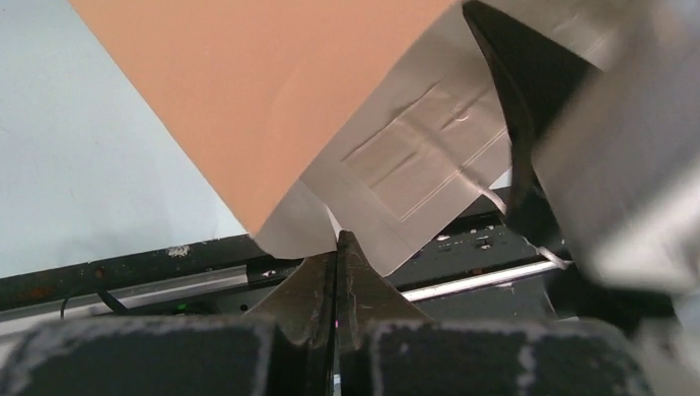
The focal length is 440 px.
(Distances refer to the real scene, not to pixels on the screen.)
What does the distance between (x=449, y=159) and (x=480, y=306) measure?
0.266 metres

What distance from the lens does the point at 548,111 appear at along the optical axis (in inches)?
6.05

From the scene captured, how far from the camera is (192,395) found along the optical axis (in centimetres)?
3.0

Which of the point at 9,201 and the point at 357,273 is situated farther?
the point at 9,201

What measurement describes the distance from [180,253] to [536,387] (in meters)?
0.368

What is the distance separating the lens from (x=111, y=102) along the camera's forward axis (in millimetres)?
312

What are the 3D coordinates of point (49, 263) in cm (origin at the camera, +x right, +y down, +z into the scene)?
(-23.6, 5.1, 33.6)

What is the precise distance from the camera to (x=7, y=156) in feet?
1.011

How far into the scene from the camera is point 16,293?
34.6 cm

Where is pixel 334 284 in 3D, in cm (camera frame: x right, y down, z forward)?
(-0.4, 1.9, 9.6)

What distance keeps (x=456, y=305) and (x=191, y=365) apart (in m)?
0.417

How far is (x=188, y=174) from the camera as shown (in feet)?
1.115

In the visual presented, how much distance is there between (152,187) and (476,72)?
25.4 cm

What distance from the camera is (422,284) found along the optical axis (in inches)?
16.19

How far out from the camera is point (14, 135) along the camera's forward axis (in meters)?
0.305

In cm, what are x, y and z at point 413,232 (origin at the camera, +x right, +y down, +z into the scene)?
(2.8, 1.5, 19.6)

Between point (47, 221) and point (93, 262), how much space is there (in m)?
0.047

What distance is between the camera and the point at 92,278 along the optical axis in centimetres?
35.4

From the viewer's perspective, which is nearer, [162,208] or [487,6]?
[487,6]

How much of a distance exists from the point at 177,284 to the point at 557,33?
328 millimetres

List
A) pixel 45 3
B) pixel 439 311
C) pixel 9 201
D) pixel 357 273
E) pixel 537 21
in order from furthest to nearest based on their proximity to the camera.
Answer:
pixel 439 311, pixel 9 201, pixel 45 3, pixel 537 21, pixel 357 273

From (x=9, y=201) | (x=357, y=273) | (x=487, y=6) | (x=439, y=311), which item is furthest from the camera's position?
(x=439, y=311)

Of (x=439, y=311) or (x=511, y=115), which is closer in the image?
(x=511, y=115)
